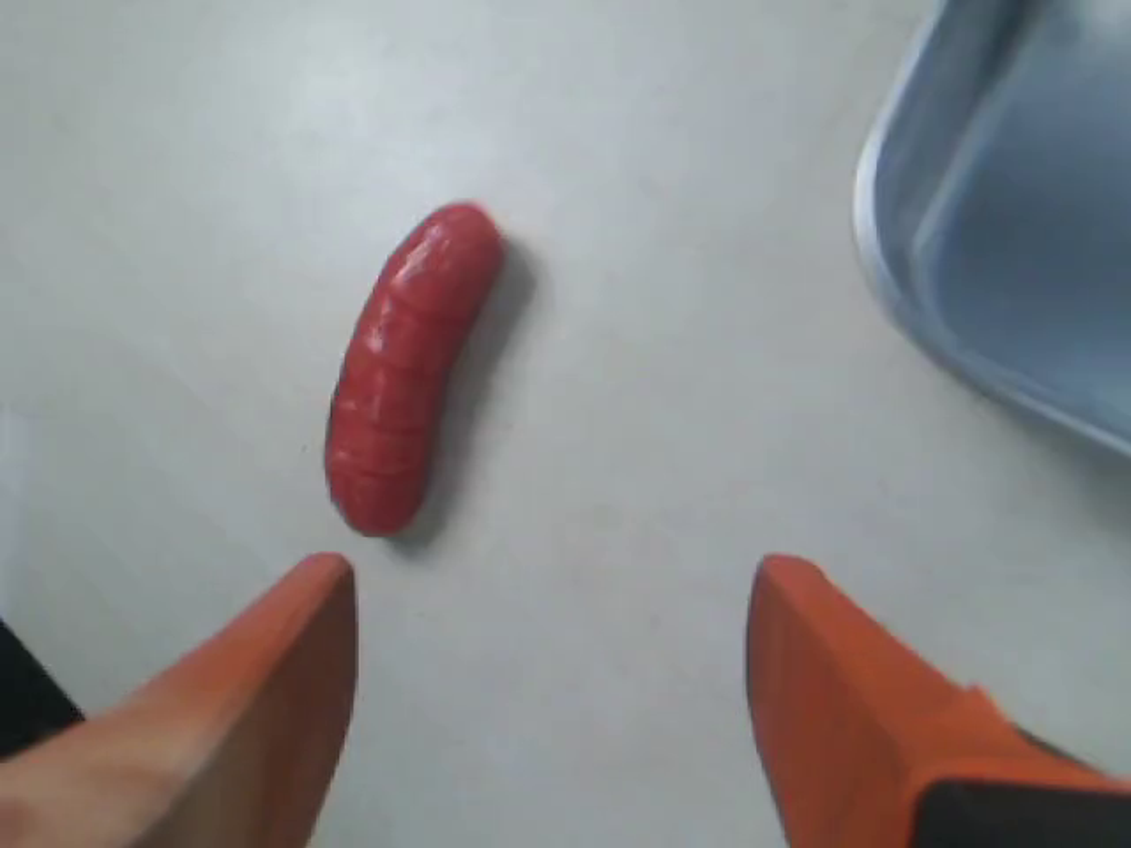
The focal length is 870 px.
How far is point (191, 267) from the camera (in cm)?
27.5
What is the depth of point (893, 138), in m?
0.171
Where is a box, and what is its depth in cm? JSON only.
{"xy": [1015, 212], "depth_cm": 21.2}
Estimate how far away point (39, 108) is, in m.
0.300
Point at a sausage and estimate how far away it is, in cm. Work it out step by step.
Position in the image: (410, 368)
Edges: (351, 525), (459, 204)
Apparent span = √((459 - 351)² + (525 - 204)²) = 339 px
Real span ≈ 9.1 cm
Depth = focal length · real span / apparent span = 870 · 9.1 / 339 = 23.4 cm
